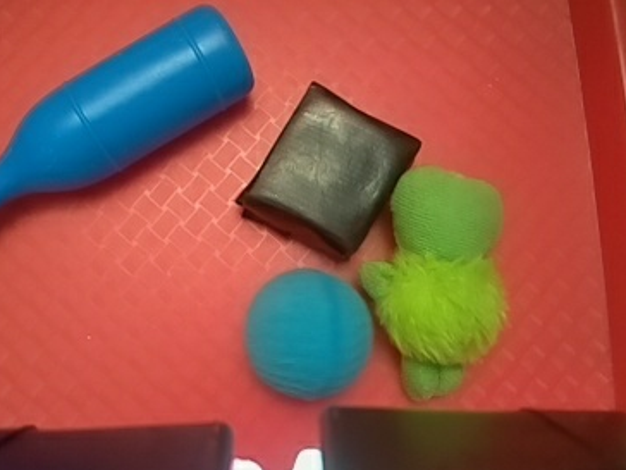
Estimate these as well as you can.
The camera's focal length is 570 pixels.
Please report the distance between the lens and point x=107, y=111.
Roughly 17.2cm.
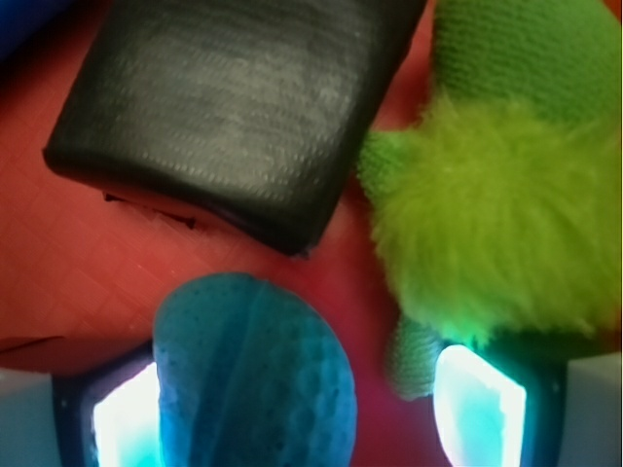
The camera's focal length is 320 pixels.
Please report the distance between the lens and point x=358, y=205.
Roughly 8.6cm.
